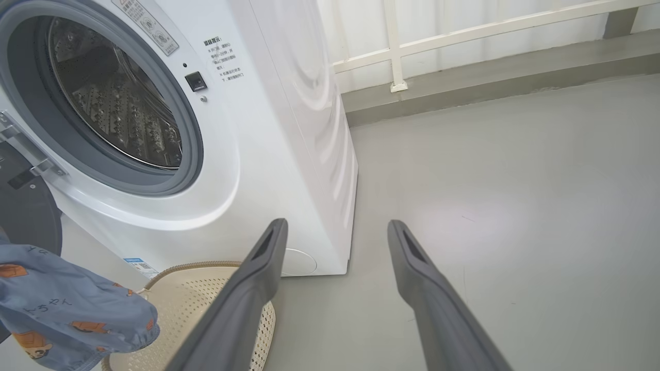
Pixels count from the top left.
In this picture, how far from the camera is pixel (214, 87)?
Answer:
The distance between the lens and pixel (214, 87) is 32.2 centimeters.
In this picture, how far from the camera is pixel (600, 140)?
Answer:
The distance between the lens and pixel (600, 140) is 63.3 centimeters.
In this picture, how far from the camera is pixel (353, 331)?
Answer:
The distance between the lens and pixel (353, 331) is 46.7 centimeters.
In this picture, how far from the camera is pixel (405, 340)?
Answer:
The distance between the lens and pixel (405, 340) is 42.9 centimeters.
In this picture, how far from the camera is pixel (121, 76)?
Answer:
The distance between the lens and pixel (121, 76) is 55.2 centimeters.
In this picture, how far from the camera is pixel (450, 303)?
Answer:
The distance between the lens and pixel (450, 303) is 7.0 centimeters.
